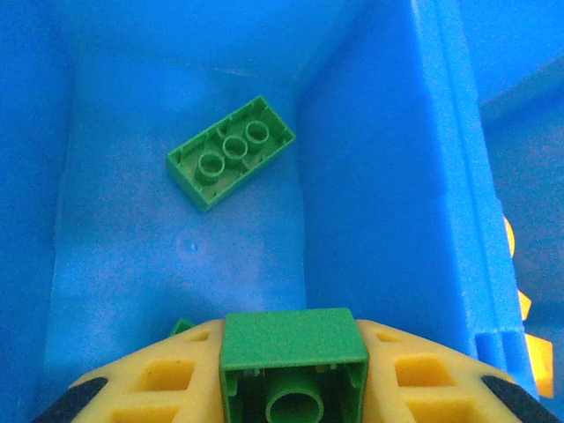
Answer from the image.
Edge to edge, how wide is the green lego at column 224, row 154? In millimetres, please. 32
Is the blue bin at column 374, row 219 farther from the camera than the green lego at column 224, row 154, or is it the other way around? green lego
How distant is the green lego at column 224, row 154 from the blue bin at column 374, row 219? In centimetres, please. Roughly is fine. 9
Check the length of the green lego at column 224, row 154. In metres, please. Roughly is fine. 0.07
